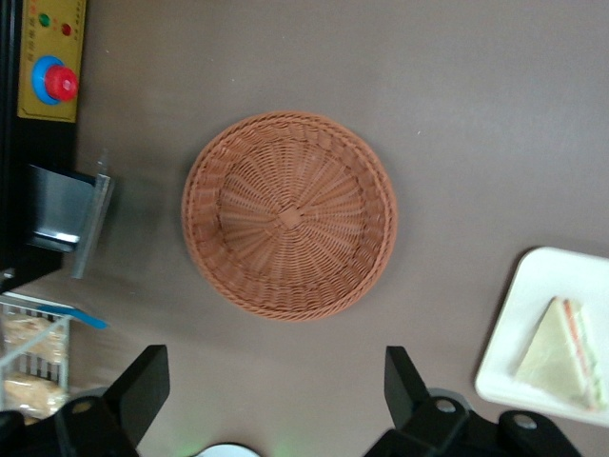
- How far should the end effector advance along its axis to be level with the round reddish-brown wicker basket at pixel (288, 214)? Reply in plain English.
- The approach-axis offset between the TCP and the round reddish-brown wicker basket at pixel (288, 214) is 383 mm.
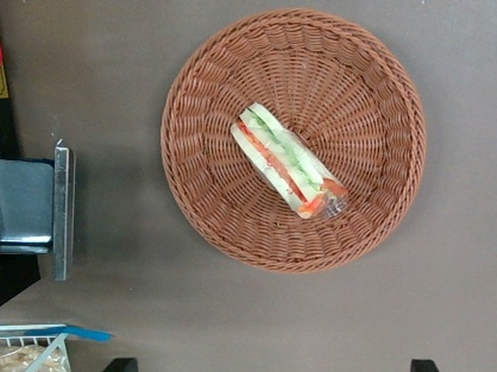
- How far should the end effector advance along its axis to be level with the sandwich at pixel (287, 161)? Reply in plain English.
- The approach-axis offset between the TCP and the sandwich at pixel (287, 161) is 324 mm.
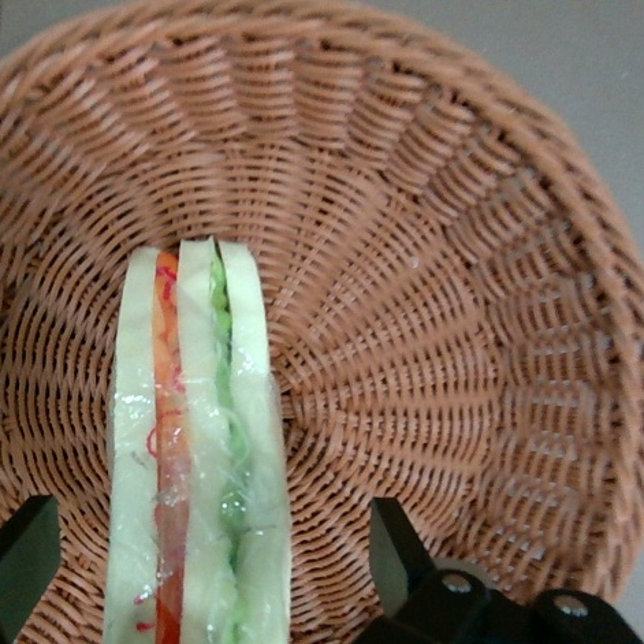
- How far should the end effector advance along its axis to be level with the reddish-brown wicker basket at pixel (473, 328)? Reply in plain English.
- The approach-axis offset between the TCP and the reddish-brown wicker basket at pixel (473, 328) is 63 mm.
